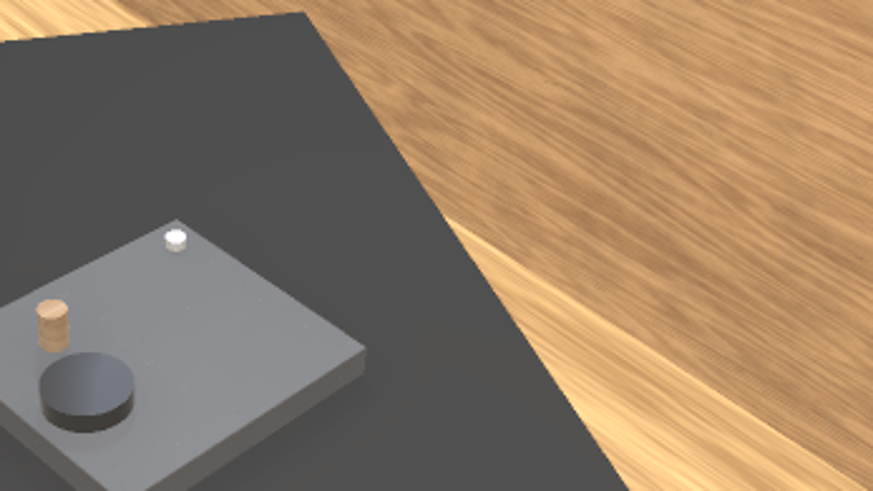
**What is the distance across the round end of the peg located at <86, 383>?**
1.9 inches

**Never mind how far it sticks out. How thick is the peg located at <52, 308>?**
0.6 inches

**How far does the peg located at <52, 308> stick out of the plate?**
0.9 inches

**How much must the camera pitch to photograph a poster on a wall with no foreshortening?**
37°

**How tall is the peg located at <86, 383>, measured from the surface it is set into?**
0.5 inches

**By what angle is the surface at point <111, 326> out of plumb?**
90°

